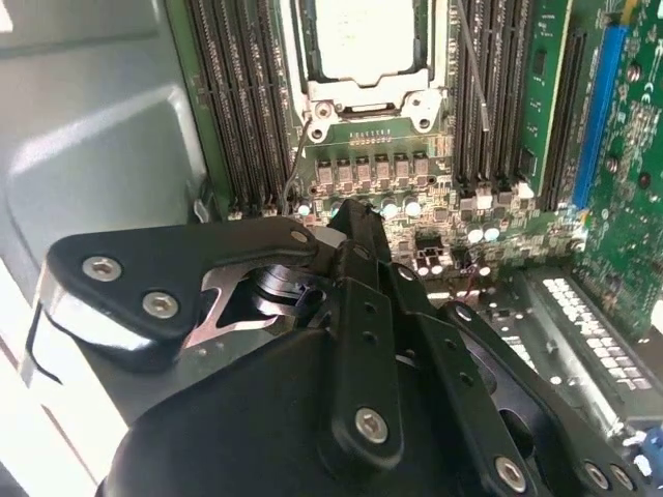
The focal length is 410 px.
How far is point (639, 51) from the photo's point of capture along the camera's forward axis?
17.4cm

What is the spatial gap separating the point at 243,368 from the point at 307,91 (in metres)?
0.168

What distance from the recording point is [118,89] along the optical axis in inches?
5.96

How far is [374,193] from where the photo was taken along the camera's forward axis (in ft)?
0.770

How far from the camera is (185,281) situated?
79 millimetres

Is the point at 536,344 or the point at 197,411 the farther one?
the point at 536,344

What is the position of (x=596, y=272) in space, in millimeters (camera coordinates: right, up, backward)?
(144, -14, -220)

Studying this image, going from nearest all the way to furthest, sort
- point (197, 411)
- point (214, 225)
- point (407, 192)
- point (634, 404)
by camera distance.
point (197, 411) → point (214, 225) → point (634, 404) → point (407, 192)

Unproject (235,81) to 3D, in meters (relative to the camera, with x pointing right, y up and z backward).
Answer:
(-0.047, 0.082, -0.204)

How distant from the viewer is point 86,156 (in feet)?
0.442

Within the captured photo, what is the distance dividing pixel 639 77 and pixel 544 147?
0.046m

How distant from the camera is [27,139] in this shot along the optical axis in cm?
10.8

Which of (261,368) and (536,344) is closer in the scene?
(261,368)

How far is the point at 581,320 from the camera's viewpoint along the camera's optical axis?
0.212 m

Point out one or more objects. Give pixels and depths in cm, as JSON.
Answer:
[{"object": "cpu", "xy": [363, 39], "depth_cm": 18.8}]

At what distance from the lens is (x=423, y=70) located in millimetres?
195

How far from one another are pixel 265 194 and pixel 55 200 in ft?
0.410

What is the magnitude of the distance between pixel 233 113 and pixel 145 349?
0.168 m
